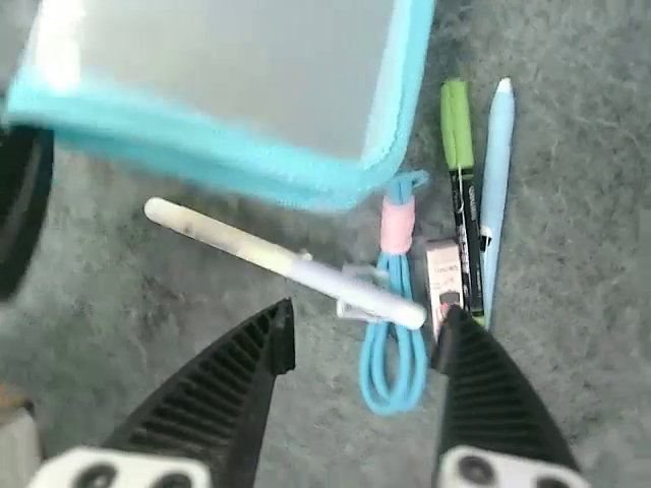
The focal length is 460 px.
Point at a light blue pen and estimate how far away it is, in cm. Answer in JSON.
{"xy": [496, 193], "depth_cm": 22.2}
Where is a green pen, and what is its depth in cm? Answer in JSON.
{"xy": [459, 172], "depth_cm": 21.7}
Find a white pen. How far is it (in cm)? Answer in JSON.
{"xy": [275, 259], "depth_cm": 22.8}
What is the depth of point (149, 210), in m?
0.23
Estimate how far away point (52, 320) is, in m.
0.24
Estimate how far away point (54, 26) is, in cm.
15.9
